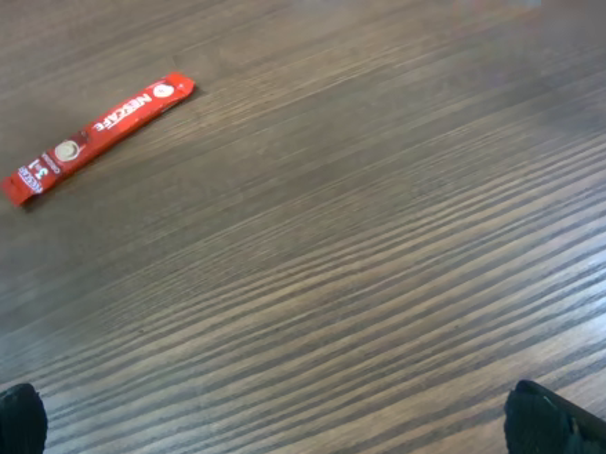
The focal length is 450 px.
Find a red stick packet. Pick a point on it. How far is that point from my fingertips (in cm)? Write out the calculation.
Where the fingertips would meet: pixel (272, 408), depth ≈ 9.5 cm
Red stick packet: pixel (62, 159), depth ≈ 31.3 cm
Forward = object depth − fingertip depth = 31.3 − 9.5 = 21.8 cm
Right of the fingertips ≈ -15.0 cm
Down from the fingertips ≈ -9.7 cm
Total distance = √(forward² + right² + down²) = √(21.8² + (-15.0)² + (-9.7)²) = 28.2 cm
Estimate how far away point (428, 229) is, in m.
0.264
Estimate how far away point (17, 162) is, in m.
0.333
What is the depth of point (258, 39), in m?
0.372
